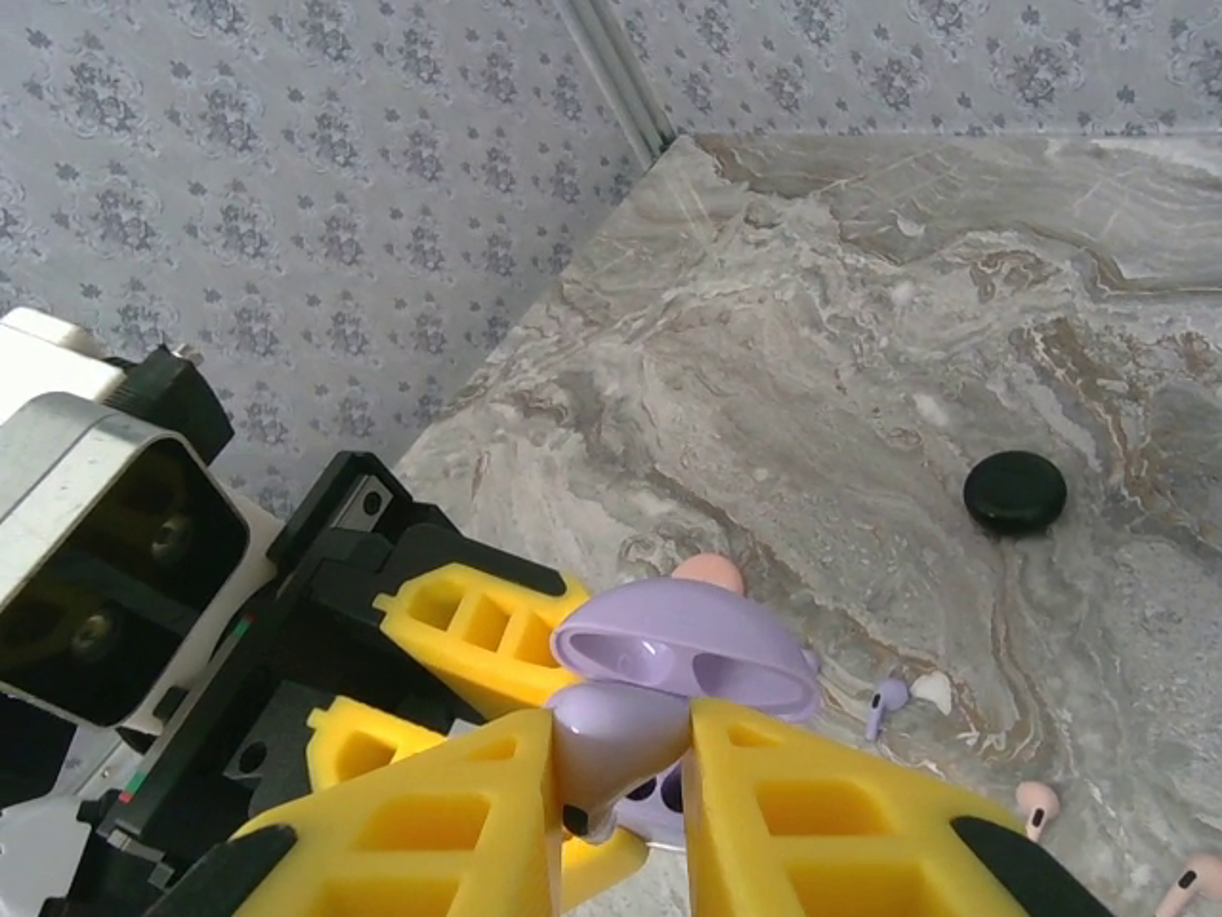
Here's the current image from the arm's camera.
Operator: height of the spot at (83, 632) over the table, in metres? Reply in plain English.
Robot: Measured up from the table, the spot at (83, 632) is at 0.341m.
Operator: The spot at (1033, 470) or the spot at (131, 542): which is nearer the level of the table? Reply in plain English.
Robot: The one that's lower is the spot at (1033, 470).
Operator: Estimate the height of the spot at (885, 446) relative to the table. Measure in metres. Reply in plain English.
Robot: Measured up from the table, the spot at (885, 446) is at 0.000m.
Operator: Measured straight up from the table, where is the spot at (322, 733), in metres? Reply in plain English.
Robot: The spot at (322, 733) is 0.297m above the table.
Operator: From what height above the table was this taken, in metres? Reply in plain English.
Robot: The lens's height over the table is 0.394m.
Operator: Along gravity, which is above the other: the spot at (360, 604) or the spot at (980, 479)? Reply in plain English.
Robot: The one that's higher is the spot at (360, 604).
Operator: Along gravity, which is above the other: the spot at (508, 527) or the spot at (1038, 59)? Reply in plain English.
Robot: The one that's higher is the spot at (1038, 59).
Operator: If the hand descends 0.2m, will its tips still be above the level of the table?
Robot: yes
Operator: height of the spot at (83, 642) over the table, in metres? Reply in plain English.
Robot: Measured up from the table, the spot at (83, 642) is at 0.340m.
